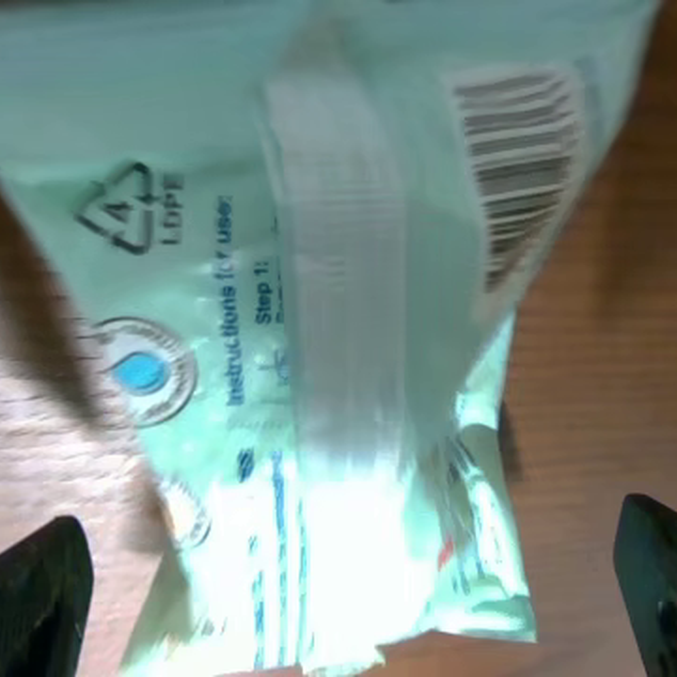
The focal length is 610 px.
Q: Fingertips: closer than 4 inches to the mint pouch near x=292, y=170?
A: yes
